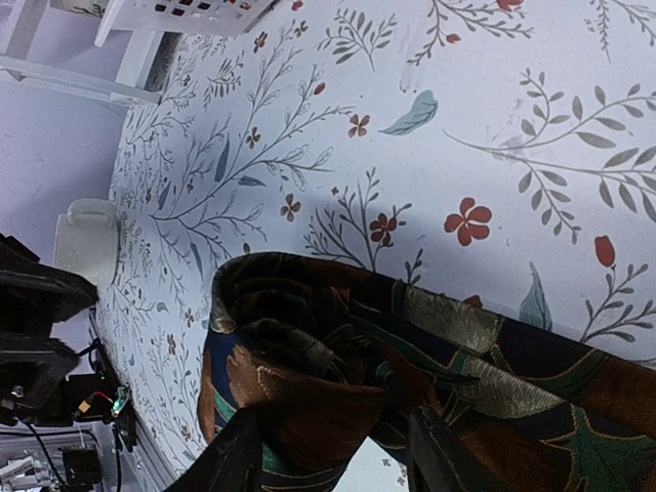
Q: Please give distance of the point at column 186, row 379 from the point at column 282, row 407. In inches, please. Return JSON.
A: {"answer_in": 8.2}
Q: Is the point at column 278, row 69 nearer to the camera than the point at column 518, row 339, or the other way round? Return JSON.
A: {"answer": "point at column 518, row 339"}
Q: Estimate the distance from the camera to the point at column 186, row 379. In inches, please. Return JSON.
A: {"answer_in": 9.7}
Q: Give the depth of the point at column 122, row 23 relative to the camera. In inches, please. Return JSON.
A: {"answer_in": 6.5}
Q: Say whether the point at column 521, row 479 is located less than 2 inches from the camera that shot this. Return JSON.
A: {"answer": false}
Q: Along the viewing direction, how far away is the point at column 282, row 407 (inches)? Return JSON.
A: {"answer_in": 3.1}
